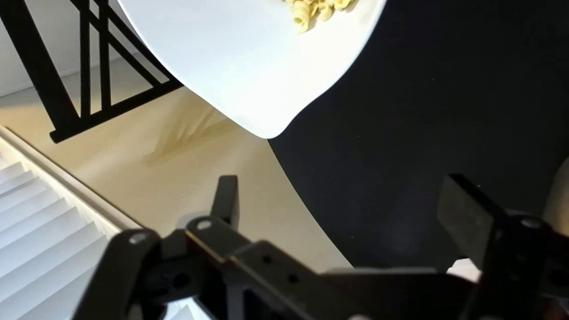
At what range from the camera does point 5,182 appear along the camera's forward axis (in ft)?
3.314

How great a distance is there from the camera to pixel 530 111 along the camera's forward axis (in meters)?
0.328

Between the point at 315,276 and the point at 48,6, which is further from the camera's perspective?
the point at 48,6

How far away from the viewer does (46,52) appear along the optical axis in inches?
29.08

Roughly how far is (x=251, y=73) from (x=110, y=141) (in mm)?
916

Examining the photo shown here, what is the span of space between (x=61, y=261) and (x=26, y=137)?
1.967 ft

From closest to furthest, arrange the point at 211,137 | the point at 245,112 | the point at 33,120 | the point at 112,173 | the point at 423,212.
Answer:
the point at 245,112, the point at 423,212, the point at 112,173, the point at 211,137, the point at 33,120

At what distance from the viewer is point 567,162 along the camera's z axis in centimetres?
32.5

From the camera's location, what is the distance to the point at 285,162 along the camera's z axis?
0.542 meters

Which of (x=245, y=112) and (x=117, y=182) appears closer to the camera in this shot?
(x=245, y=112)

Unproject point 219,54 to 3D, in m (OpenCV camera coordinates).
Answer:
(-0.065, -0.105, 0.368)

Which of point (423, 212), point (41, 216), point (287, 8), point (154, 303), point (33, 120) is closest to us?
point (154, 303)

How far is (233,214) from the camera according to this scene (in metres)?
0.131

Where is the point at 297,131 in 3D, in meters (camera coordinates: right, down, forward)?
(0.017, -0.039, 0.501)

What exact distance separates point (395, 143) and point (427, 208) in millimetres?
87

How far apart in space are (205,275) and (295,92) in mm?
219

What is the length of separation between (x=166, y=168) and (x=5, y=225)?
0.399 m

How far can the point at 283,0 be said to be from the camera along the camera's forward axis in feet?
1.255

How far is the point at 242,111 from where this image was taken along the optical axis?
0.336 meters

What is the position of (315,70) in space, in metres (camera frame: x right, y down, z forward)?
(0.026, -0.077, 0.321)

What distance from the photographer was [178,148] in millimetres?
1083

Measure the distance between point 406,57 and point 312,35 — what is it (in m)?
0.095

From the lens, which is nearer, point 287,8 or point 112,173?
point 287,8
